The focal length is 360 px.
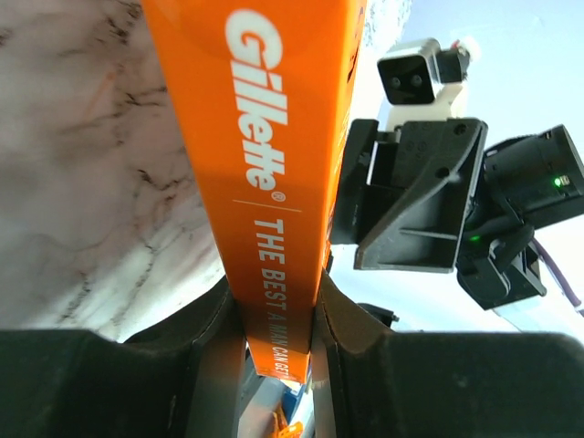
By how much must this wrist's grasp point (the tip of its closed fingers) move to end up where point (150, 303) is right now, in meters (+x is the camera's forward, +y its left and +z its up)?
(0.022, 0.063, -0.020)

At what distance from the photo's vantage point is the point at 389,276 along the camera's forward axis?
83.9 centimetres

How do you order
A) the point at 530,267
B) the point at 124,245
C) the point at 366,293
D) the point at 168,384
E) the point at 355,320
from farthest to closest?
the point at 366,293 > the point at 530,267 > the point at 124,245 > the point at 355,320 > the point at 168,384

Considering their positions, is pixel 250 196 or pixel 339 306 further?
pixel 339 306

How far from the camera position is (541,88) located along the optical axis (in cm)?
57.5

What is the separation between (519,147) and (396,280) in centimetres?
59.7

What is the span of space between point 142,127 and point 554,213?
302 millimetres

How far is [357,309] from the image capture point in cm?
9.2

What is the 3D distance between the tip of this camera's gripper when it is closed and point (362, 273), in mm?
735

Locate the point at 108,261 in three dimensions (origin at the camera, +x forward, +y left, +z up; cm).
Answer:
(13.4, 7.0, -1.4)

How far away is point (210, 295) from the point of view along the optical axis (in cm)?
10.3

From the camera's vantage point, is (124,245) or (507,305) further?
(507,305)

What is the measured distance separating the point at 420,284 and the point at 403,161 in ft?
2.06

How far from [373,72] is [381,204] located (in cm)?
27.5

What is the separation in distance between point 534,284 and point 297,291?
310 mm

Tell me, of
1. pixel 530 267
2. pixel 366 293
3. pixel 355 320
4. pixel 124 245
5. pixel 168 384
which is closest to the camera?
pixel 168 384

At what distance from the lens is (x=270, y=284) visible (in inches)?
3.87

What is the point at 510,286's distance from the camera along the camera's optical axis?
1.057 ft

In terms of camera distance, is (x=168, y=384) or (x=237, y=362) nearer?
(x=168, y=384)

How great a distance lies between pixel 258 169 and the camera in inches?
2.58

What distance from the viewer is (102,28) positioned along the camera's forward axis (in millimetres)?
97

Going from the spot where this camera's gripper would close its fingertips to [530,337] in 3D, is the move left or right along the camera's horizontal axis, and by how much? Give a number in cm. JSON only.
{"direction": "right", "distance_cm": 2.9}

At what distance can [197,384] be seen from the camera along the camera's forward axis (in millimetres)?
61

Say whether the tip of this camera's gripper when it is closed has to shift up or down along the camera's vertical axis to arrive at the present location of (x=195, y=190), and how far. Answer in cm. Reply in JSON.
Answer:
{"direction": "up", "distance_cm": 3.5}

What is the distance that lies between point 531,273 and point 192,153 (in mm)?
358

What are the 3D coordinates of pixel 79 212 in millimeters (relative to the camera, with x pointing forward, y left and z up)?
(113, 68, 4)

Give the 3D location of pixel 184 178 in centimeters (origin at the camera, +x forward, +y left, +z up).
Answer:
(16.0, 4.9, 2.0)
